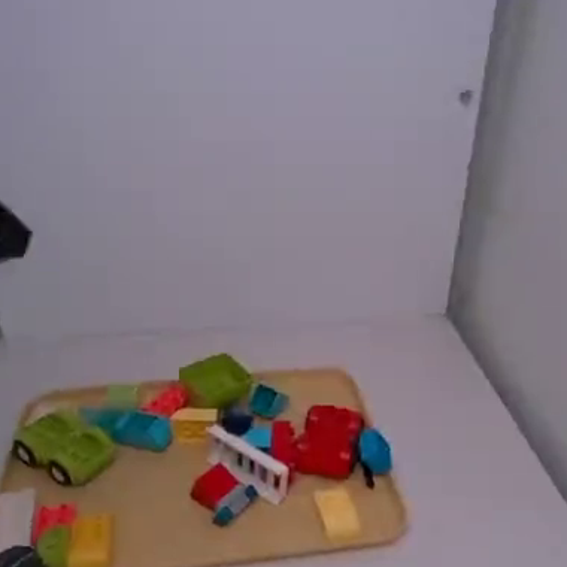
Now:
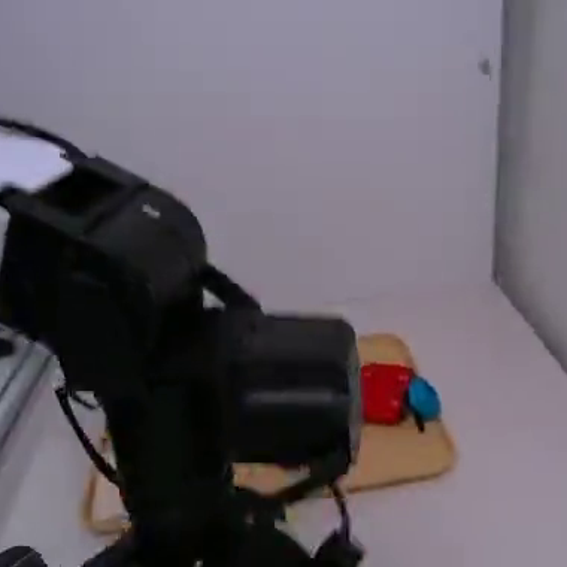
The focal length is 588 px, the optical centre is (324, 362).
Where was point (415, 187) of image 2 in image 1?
[378, 213]
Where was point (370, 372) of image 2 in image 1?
[318, 415]
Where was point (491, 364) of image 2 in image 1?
[444, 413]
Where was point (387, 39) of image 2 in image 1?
[366, 54]
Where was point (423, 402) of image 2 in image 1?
[373, 455]
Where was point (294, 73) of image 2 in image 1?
[262, 77]
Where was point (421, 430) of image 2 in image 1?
[370, 486]
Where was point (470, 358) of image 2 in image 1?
[422, 405]
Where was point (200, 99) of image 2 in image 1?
[152, 90]
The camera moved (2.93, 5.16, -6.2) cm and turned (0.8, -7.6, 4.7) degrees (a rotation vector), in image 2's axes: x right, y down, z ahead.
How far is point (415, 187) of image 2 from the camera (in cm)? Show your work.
Same point in image 1: (378, 213)
Lens distortion: small
With the camera's turn undone = (378, 213) rotated by (-0.8, 7.6, -4.7) degrees = (445, 212)
Shift in x = 445 - 415 = 30 px
Pixels from centre = 445 - 324 = 121 px
Depth = (focal length * move right - pixels from centre * move ahead) / shift = (588 * 2.93 - 121 * (-6.2)) / 30 = (1722.84 - (-750.2)) / 30 = 2473.04 / 30 = 82.4 cm
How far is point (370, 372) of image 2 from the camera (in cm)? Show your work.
Same point in image 1: (318, 415)
Lens distortion: small
With the camera's turn undone = (318, 415) rotated by (-0.8, 7.6, -4.7) degrees = (401, 421)
Shift in y = 421 - 372 = 49 px
Pixels from centre = 421 - 362 = 59 px
Depth = (focal length * move down - pixels from centre * move ahead) / shift = (588 * 5.16 - 59 * (-6.2)) / 49 = (3034.08 - (-365.8)) / 49 = 3399.88 / 49 = 69.4 cm
